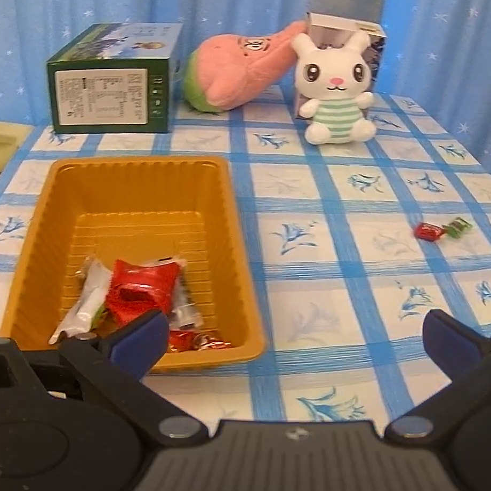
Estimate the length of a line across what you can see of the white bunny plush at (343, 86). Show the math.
Physical size ≈ 11.8 cm
Edge pixels: (297, 89), (369, 85)
Size in the image = √((369 - 297)² + (89 - 85)²) = 72 px
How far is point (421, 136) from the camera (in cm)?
74.8
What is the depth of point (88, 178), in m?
0.421
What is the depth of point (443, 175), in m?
0.641
